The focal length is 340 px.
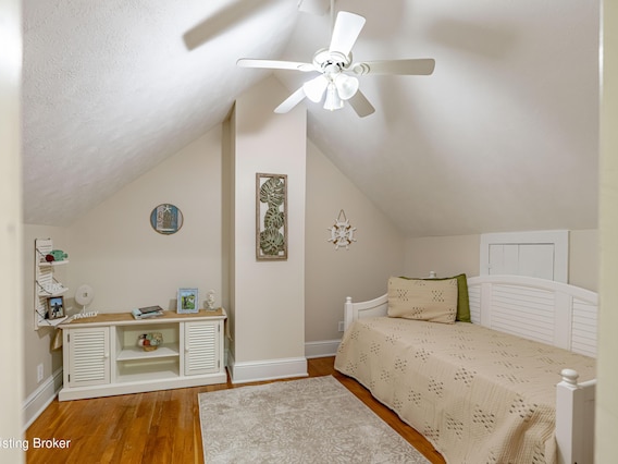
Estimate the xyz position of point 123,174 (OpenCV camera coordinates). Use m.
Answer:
(-1.54, -0.47, 2.72)

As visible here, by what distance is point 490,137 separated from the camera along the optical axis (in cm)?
222

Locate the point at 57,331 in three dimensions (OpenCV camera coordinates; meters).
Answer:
(-2.01, 0.80, 2.61)

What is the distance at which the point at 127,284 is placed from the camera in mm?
3077

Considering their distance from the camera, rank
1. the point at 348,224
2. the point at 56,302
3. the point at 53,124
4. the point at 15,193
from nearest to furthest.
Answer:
the point at 15,193 → the point at 53,124 → the point at 56,302 → the point at 348,224

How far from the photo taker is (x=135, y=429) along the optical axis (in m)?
2.16

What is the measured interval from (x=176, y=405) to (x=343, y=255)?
221 cm

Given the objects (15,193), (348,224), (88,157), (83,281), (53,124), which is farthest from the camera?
(348,224)

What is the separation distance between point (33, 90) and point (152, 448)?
1.97 m

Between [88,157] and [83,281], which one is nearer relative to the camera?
[88,157]

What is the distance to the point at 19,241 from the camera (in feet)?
1.03

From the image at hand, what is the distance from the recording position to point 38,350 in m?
2.36

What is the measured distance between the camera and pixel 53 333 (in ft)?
8.61

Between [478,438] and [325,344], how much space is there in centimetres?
210

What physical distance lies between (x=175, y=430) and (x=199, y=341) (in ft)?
2.62

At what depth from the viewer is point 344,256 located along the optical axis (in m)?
3.87

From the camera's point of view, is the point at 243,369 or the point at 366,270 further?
the point at 366,270

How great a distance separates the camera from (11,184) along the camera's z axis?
0.30m

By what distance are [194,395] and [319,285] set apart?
167cm

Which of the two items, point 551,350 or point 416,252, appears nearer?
point 551,350

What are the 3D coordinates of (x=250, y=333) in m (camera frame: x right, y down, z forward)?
(-0.53, 0.92, 3.00)

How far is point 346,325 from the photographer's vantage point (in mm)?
3222

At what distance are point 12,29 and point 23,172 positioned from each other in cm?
170
